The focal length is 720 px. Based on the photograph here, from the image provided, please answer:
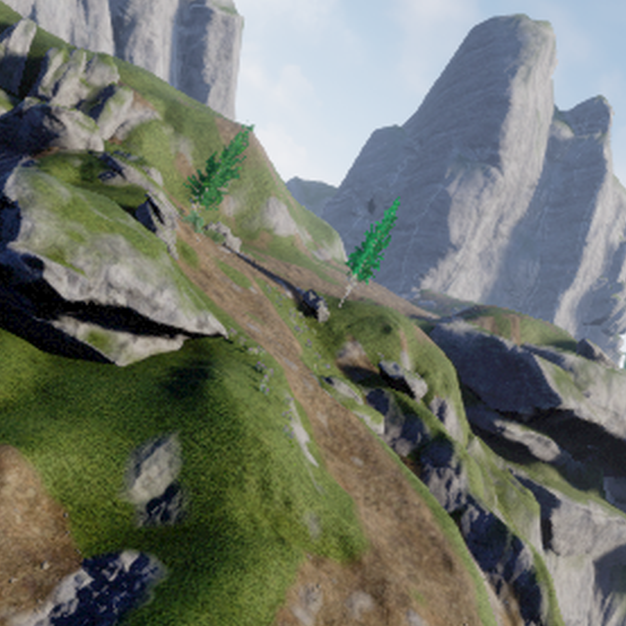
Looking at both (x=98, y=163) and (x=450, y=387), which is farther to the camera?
(x=450, y=387)

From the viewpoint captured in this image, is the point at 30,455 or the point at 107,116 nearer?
the point at 30,455

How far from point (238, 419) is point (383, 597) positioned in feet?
32.4

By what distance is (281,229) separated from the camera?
259 ft

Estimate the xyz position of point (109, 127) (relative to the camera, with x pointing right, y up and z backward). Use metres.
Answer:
(-18.06, 16.09, -65.88)

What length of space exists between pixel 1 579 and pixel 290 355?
2663 centimetres

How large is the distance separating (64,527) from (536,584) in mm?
29932

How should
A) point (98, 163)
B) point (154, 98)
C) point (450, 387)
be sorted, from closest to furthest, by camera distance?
point (98, 163)
point (450, 387)
point (154, 98)

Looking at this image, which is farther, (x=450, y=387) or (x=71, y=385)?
(x=450, y=387)

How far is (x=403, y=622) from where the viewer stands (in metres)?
28.0

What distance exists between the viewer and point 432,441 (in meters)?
50.6

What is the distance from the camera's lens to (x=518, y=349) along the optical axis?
228 feet

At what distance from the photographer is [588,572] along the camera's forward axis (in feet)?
232

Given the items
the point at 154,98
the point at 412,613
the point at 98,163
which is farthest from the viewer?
the point at 154,98

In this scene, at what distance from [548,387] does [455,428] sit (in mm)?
10812

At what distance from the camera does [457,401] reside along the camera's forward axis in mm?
64235

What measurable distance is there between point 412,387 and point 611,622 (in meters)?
39.4

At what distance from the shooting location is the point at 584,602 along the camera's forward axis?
69685 millimetres

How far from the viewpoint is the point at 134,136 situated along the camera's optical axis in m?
67.7

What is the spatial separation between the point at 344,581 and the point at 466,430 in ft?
120

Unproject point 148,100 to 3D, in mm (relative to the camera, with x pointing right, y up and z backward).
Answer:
(-16419, 20711, -74180)

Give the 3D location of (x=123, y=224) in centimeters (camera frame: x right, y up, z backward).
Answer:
(-1007, 449, -3887)

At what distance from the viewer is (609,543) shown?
239 ft
